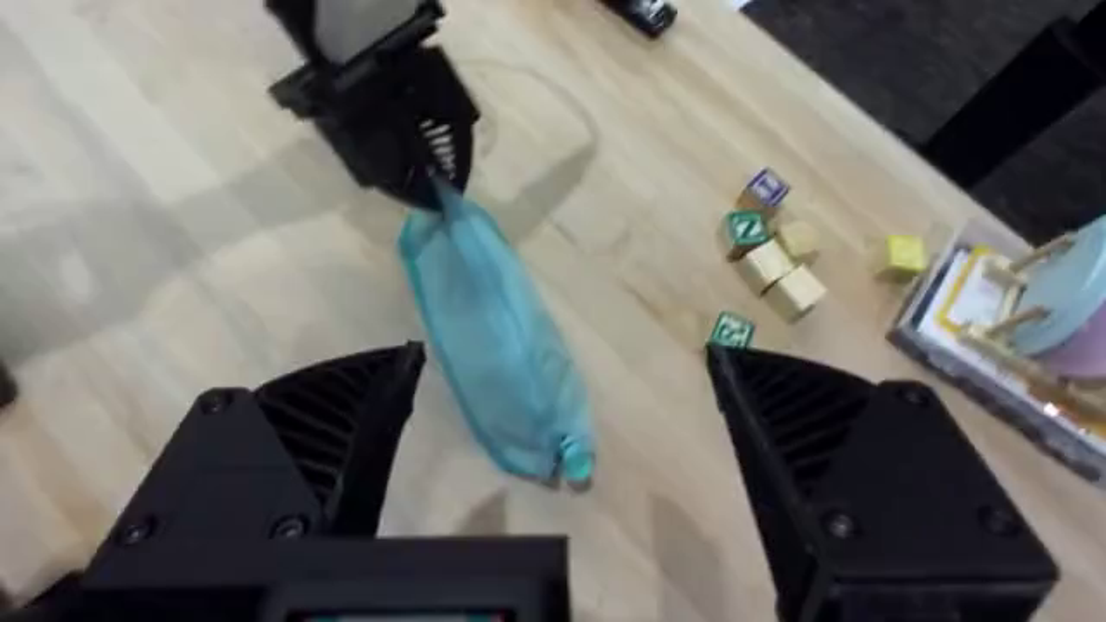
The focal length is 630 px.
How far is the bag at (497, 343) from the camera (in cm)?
45.0
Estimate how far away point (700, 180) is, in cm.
56.6
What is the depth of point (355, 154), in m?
0.388
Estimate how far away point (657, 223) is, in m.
0.546
